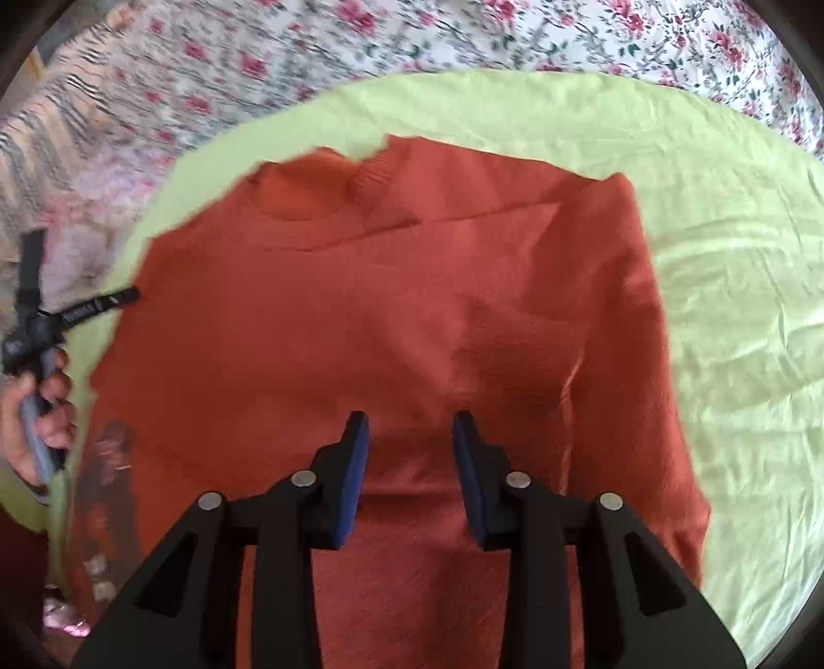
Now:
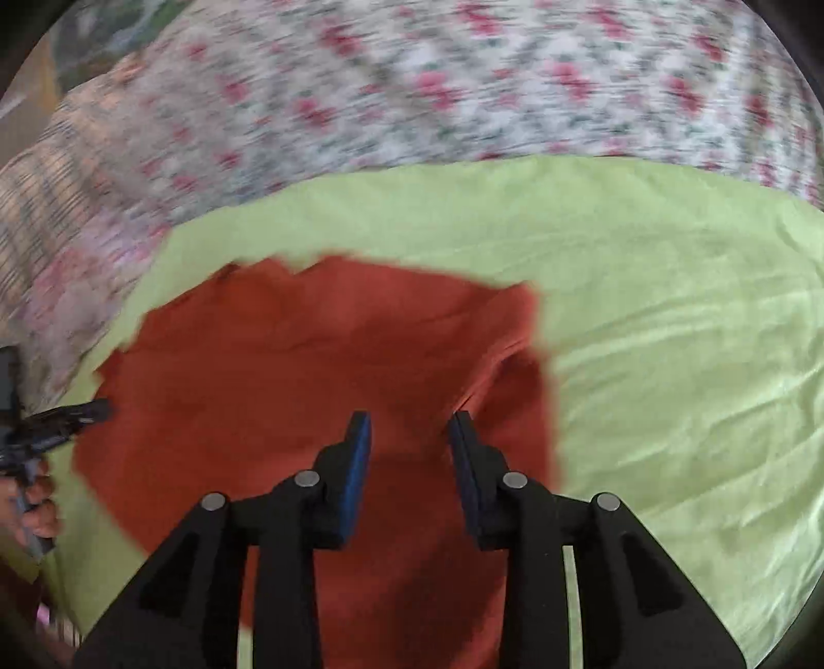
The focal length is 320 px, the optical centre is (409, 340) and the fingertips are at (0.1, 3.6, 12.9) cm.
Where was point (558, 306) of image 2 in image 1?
[652, 203]
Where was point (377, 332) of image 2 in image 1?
[463, 219]
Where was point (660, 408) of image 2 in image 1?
[755, 307]
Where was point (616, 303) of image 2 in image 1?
[701, 208]
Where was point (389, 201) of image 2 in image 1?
[451, 97]
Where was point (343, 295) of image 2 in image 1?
[418, 178]
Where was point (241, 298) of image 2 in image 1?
[282, 191]
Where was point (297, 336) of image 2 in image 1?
[362, 222]
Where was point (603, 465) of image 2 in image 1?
[721, 356]
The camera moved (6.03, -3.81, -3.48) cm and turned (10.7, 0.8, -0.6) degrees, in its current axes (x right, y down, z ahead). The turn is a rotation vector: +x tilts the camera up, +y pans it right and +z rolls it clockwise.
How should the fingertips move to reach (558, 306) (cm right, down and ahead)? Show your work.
In image 1: (652, 203)
Lens distortion: too large to triangulate
Depth by eye ≈ 20.8 cm
Right of the camera ≈ 10.5 cm
Down from the camera ≈ -2.4 cm
From the fingertips = (right, down, depth) - fingertips = (10.5, -2.4, 20.8) - (0.1, 3.6, 12.9) = (10.4, -6.0, 7.9) cm
Between the fingers? no
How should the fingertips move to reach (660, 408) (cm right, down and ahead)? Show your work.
In image 1: (755, 307)
Lens distortion: too large to triangulate
Depth by eye ≈ 14.4 cm
Right of the camera ≈ 15.0 cm
Down from the camera ≈ 4.1 cm
From the fingertips = (right, down, depth) - fingertips = (15.0, 4.1, 14.4) - (0.1, 3.6, 12.9) = (14.9, 0.5, 1.5) cm
Between the fingers? no
